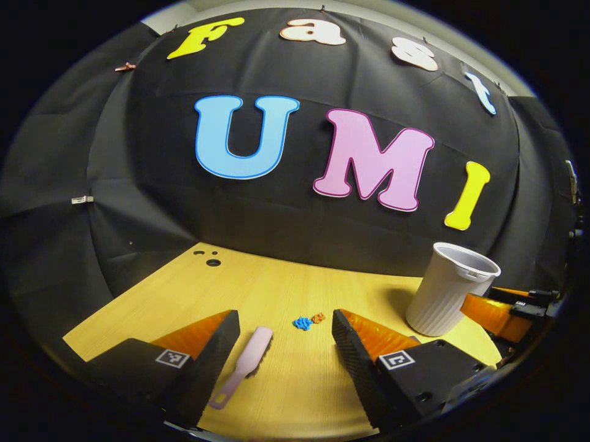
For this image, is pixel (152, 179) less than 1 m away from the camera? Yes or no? yes
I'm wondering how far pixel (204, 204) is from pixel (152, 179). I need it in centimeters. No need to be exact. I get 28 cm.
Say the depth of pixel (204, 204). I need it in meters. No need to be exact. Approximately 0.67 m.
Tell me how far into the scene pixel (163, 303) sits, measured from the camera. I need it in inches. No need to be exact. Estimated at 15 in.
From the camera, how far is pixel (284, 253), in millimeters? Somewhere near 723 mm.
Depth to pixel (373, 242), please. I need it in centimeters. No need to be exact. Around 66 cm.
